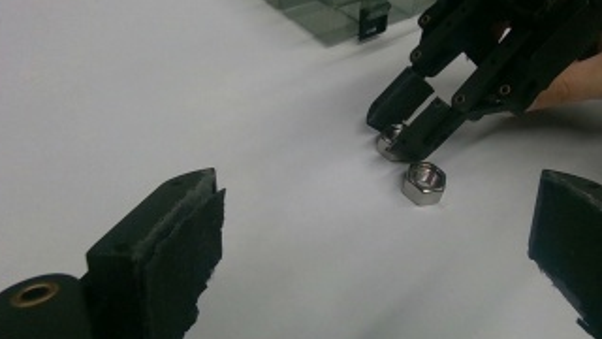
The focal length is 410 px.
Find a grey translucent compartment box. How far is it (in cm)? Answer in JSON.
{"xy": [339, 8], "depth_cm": 29.1}
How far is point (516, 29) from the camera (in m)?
0.196
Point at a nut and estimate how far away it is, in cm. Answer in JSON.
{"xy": [422, 187], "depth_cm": 22.1}
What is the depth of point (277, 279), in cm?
18.6
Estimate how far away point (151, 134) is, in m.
0.235
